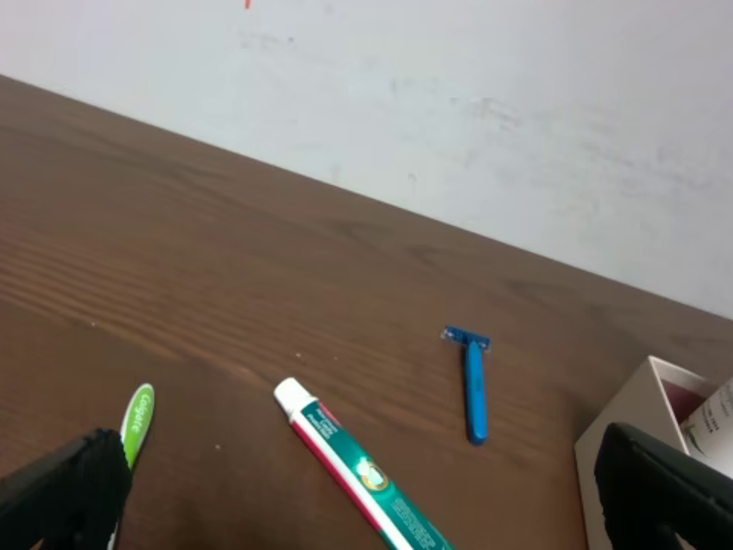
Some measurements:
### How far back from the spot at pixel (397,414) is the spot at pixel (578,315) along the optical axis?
about 199 mm

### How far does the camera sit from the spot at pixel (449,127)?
about 565 mm

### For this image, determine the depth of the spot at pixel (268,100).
about 572 mm

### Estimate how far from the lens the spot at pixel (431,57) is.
about 530 mm

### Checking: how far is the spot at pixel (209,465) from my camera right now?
about 260 mm

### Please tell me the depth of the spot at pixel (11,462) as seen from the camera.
about 228 mm

